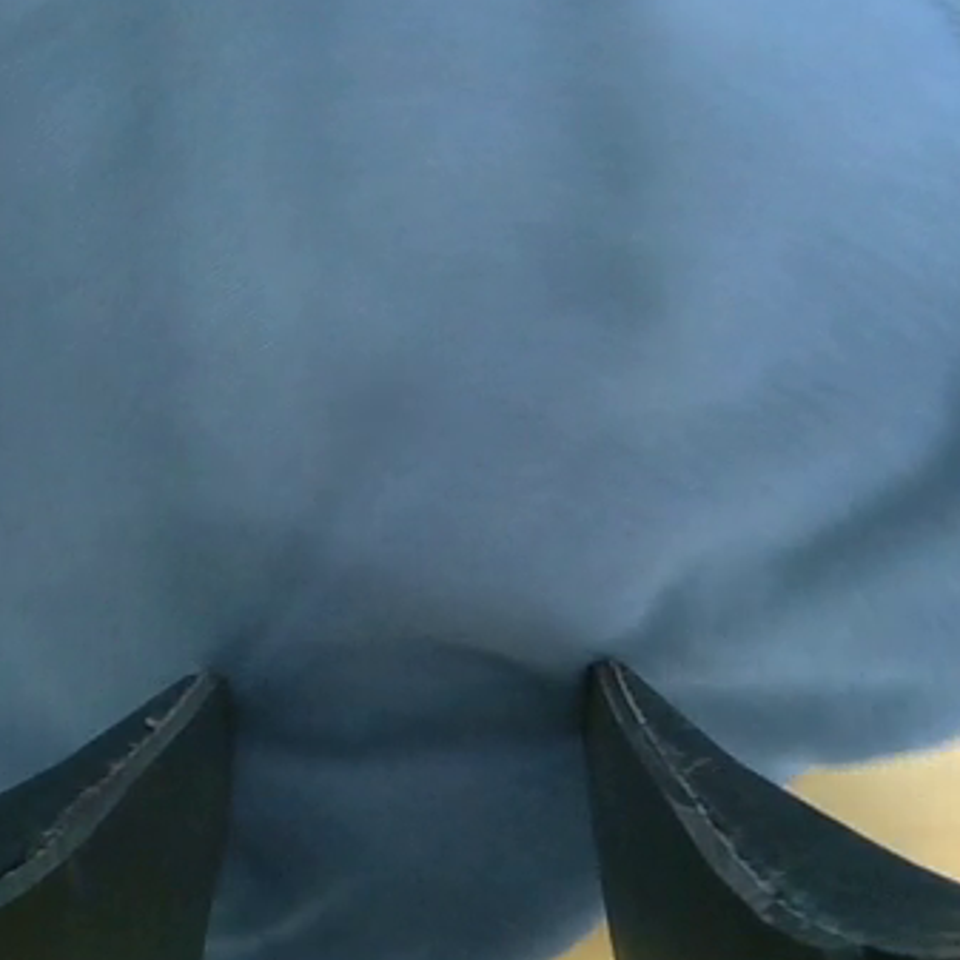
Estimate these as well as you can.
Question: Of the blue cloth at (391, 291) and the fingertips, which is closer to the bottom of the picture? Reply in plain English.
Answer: The fingertips are nearer the bottom of the picture than the blue cloth at (391, 291).

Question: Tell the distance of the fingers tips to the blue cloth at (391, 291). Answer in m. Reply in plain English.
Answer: Straight-line range from the fingertips to the blue cloth at (391, 291): 0.053 metres.

